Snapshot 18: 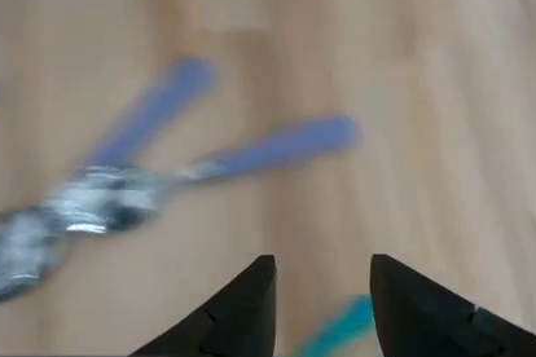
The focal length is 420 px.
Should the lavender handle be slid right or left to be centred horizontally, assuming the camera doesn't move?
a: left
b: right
b
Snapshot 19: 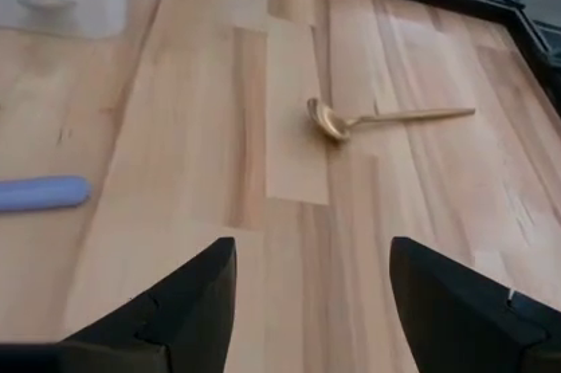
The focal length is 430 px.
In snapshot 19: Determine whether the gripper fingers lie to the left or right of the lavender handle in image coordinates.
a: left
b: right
b
